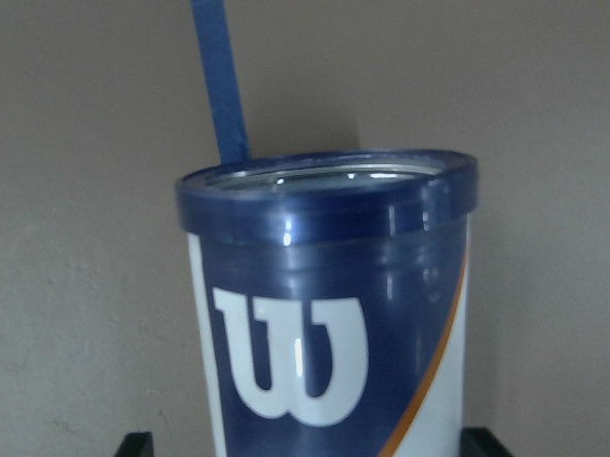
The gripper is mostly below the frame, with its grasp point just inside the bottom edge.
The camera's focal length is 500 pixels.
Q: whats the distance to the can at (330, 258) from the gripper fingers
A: That's about 8.0 centimeters.
